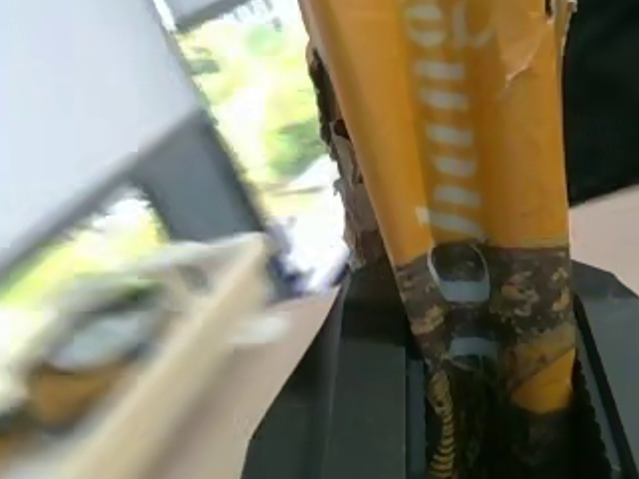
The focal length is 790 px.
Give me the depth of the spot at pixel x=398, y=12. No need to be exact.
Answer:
Close to 6 cm.
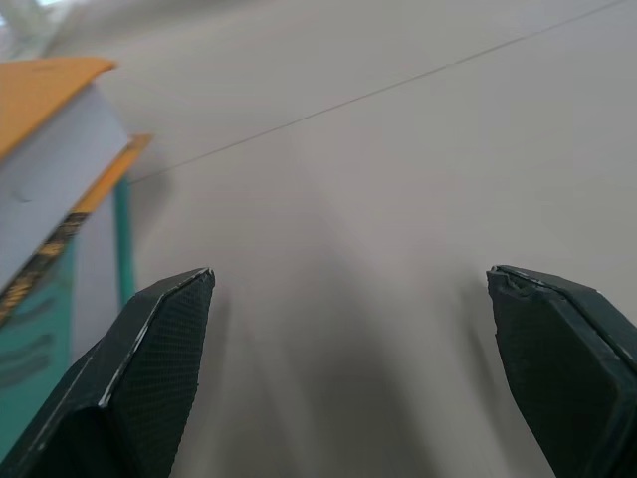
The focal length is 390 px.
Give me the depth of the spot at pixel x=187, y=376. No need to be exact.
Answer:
Close to 8 cm.
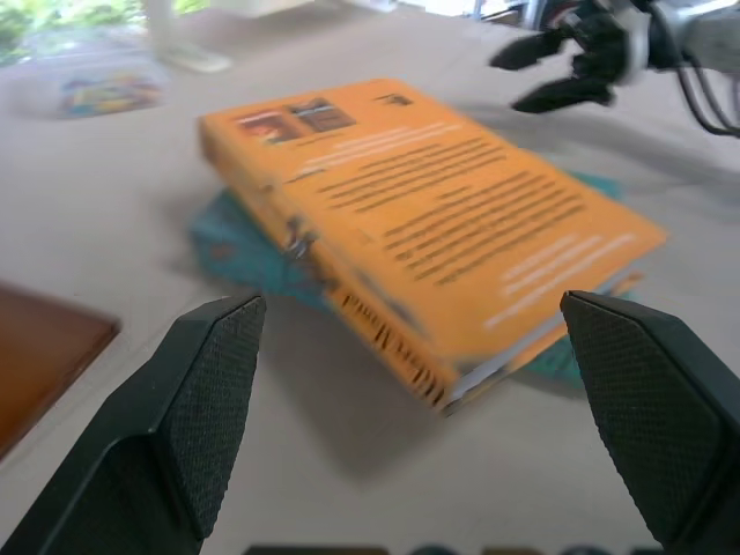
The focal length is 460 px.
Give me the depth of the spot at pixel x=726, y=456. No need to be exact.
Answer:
Close to 6 cm.
